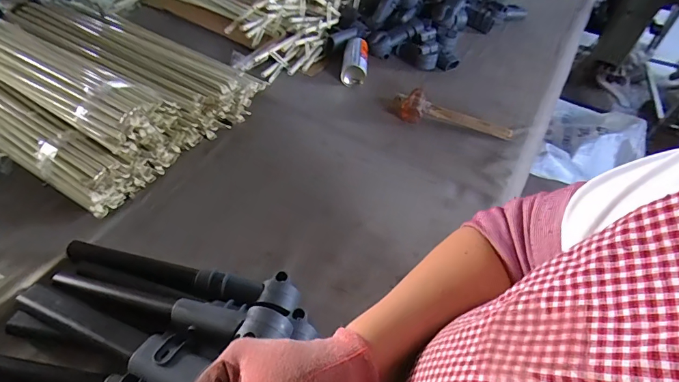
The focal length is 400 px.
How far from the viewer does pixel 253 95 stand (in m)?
0.99

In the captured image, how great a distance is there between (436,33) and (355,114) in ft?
1.52

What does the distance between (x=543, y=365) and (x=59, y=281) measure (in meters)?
0.69

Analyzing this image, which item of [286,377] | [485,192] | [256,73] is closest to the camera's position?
[286,377]

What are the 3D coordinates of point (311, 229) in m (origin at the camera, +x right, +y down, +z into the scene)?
(-0.053, 0.073, 0.748)

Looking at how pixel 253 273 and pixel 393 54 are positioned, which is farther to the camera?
pixel 393 54

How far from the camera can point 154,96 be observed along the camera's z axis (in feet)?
2.59

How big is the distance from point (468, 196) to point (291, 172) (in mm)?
374

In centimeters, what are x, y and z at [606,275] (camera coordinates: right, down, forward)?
(13.0, 4.2, 19.4)

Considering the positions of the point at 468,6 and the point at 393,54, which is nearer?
the point at 393,54

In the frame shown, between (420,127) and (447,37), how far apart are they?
444 millimetres

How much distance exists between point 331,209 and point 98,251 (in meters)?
0.41

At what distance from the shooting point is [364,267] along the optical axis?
0.73 metres

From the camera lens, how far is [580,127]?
6.869 ft

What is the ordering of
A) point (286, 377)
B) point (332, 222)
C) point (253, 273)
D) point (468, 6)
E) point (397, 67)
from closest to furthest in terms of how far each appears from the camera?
1. point (286, 377)
2. point (253, 273)
3. point (332, 222)
4. point (397, 67)
5. point (468, 6)

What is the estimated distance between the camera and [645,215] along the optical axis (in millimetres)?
192

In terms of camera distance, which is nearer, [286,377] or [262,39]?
[286,377]

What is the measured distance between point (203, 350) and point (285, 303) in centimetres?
13.1

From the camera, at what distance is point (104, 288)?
608 millimetres

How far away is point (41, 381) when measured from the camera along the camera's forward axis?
21.10 inches

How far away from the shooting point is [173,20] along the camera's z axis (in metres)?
1.29

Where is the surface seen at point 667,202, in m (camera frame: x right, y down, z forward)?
(0.154, 0.006, 0.186)

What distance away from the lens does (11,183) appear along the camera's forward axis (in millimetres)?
778
